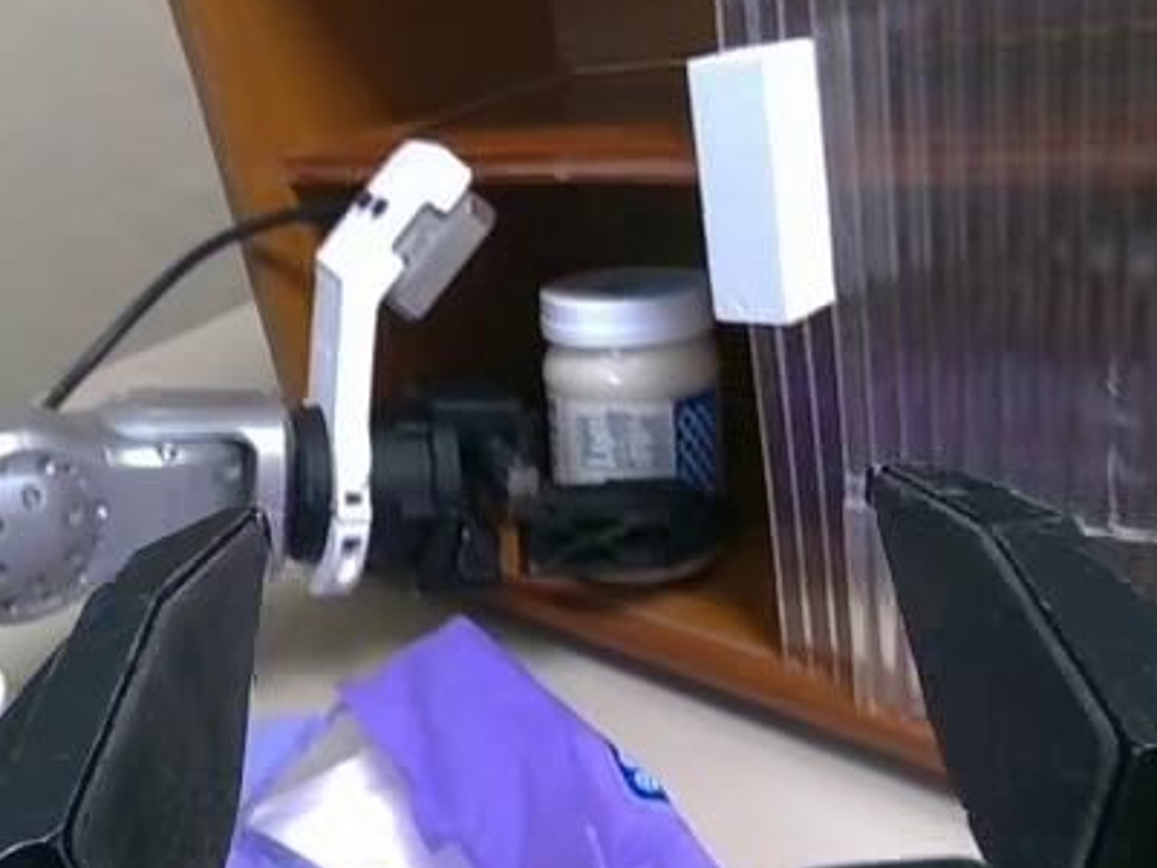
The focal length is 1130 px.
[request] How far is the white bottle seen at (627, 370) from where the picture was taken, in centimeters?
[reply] 32.6 cm.
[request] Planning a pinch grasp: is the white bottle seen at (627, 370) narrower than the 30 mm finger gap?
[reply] No.
